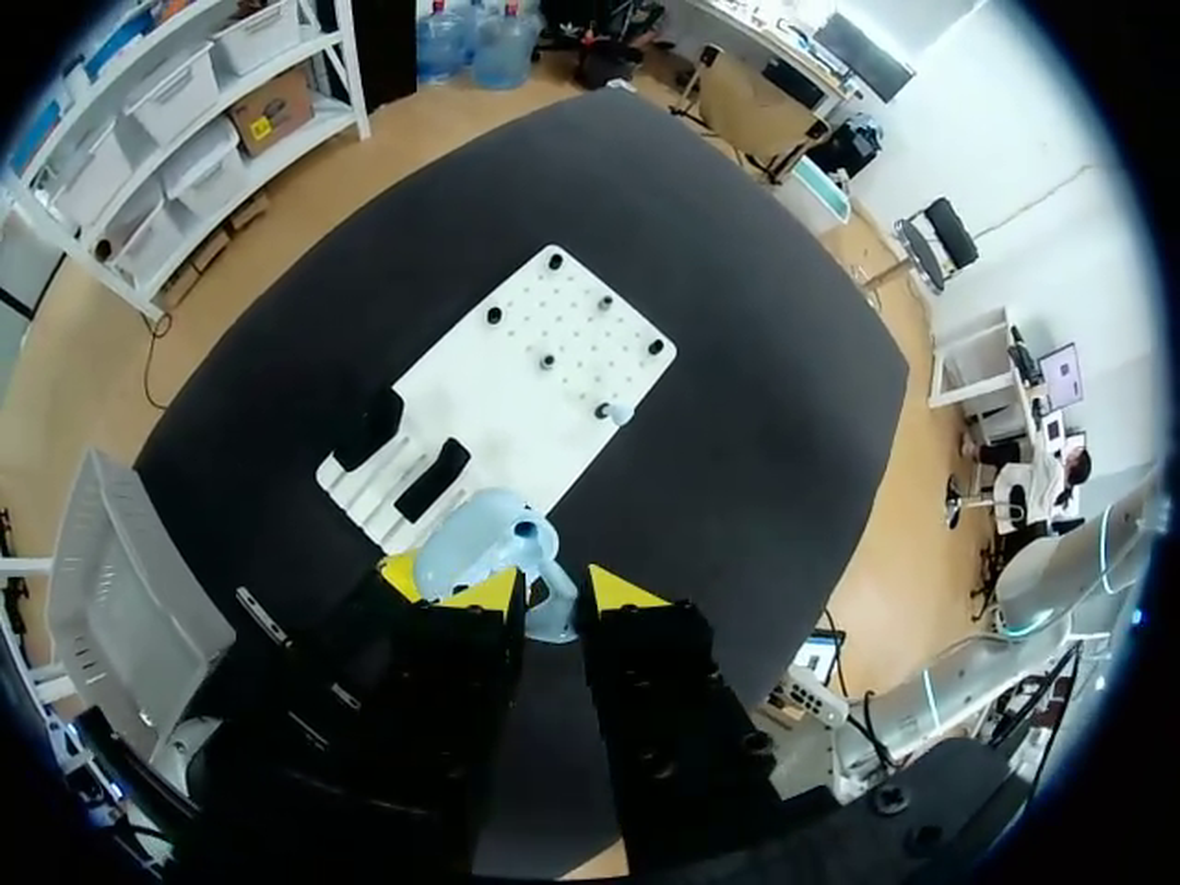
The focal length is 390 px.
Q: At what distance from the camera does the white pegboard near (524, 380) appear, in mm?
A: 312
